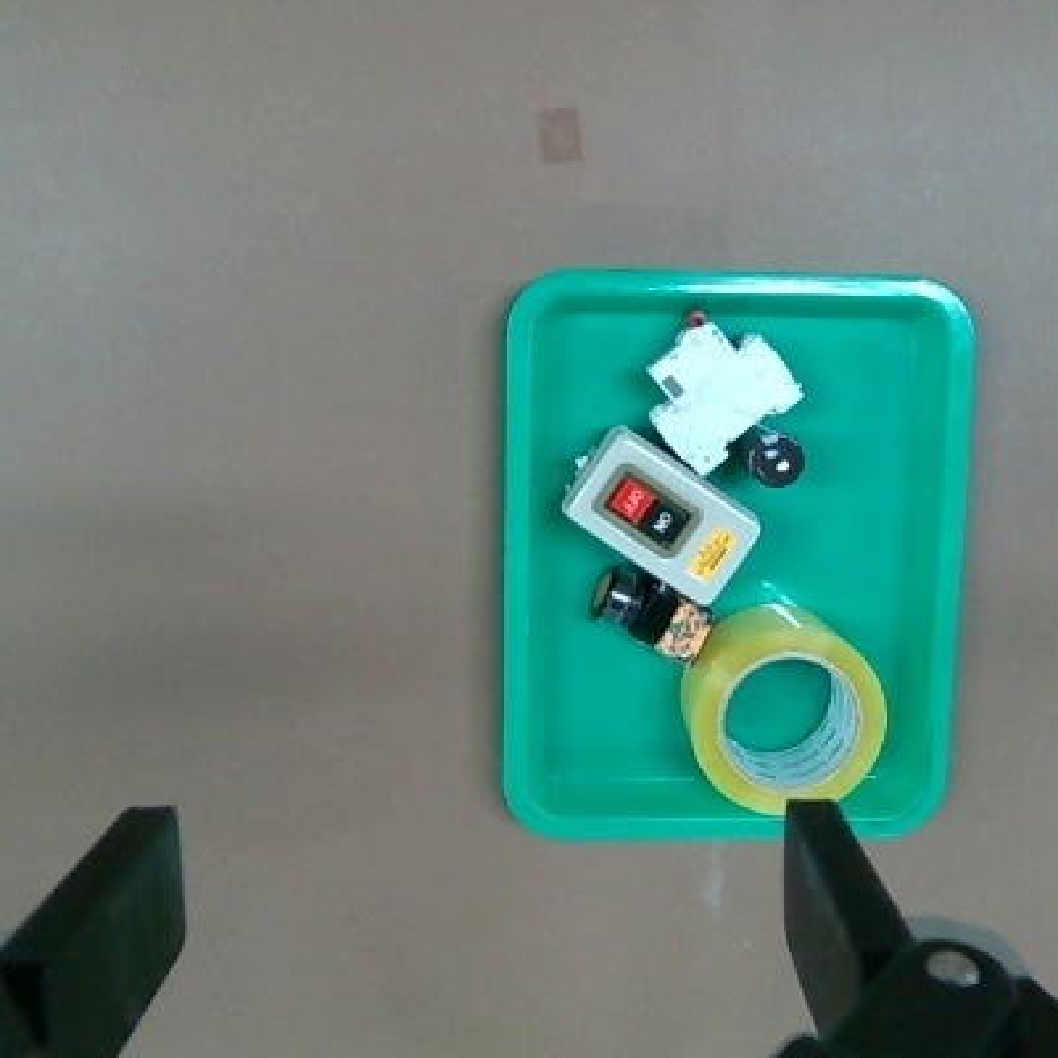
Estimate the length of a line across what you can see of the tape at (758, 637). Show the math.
True size ≈ 11.1 cm
Opposite edges: (688, 733), (876, 680)
Apparent size = sqrt((876 - 688)^2 + (733 - 680)^2) = 195 px
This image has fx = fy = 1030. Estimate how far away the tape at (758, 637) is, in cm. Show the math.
Distance from the camera = focal length * true size / apparent size = 1030 * 11.1 / 195 = 58.6 cm
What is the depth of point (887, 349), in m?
0.60
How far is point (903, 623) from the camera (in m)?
0.62
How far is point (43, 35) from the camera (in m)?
0.57
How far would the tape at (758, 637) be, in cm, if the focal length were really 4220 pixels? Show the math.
Distance from the camera = focal length * true size / apparent size = 4220 * 11.1 / 195 = 240.2 cm
